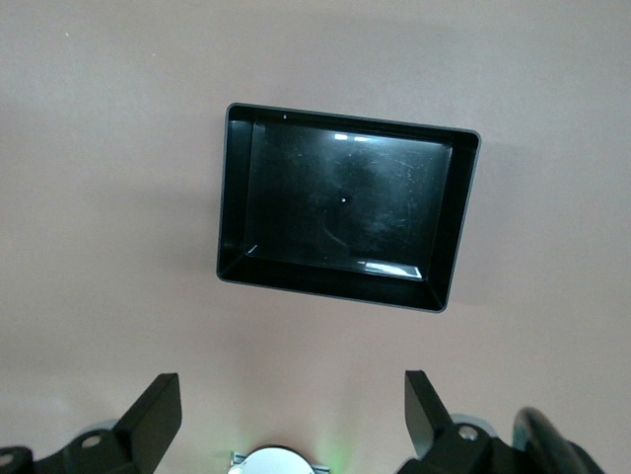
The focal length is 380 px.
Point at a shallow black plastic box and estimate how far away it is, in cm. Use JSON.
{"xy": [342, 206], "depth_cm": 60.3}
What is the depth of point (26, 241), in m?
0.671
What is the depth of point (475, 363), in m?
0.635
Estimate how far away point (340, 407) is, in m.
0.680
